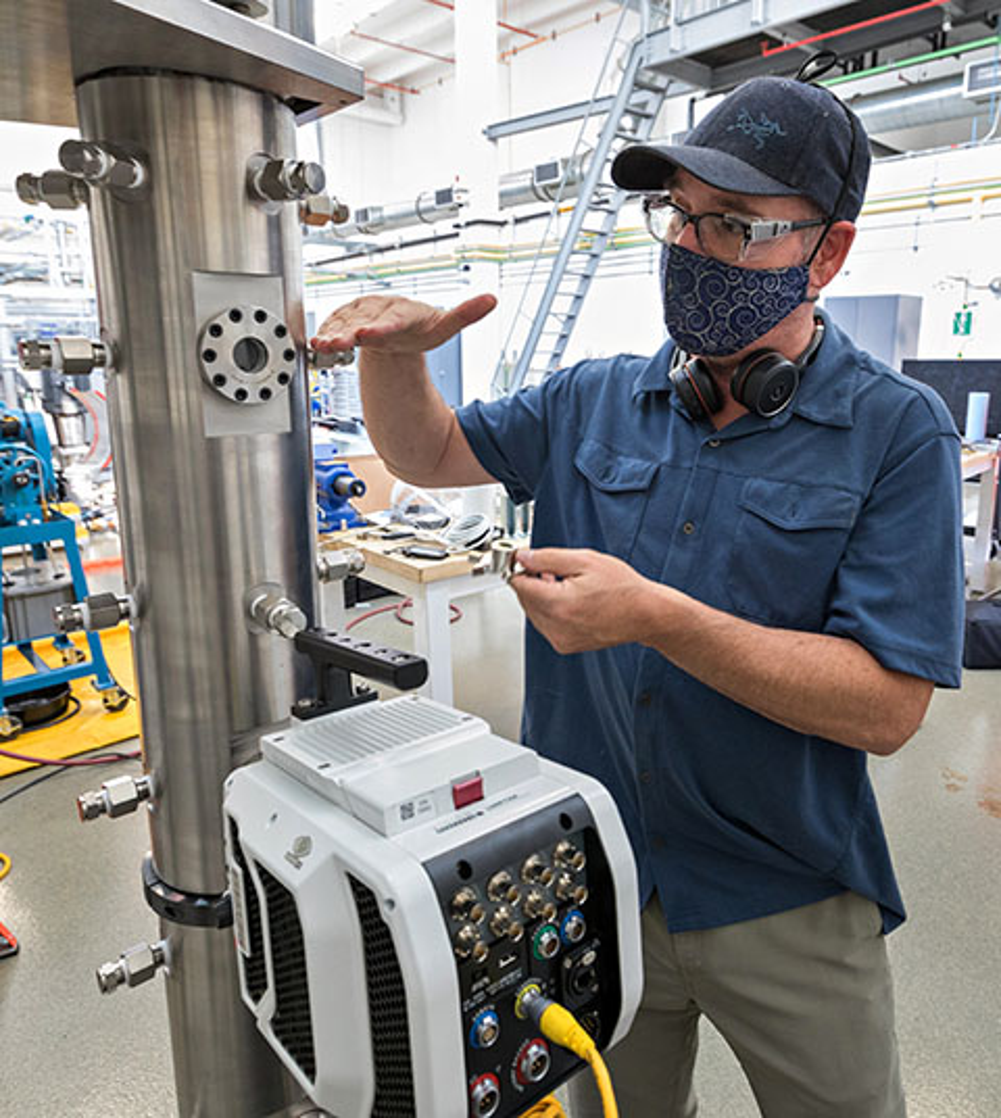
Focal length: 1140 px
1. Along the viewing direction, how far away is the navy baseball cap?
around 1053 millimetres
2. What's the biggest dimension of the eyeglasses?
around 173 millimetres
3. Camera-to-patterned face mask range?
around 1102 millimetres
4. From the camera, how far is the stainless steel pipe at column 203, row 505?
around 928 millimetres
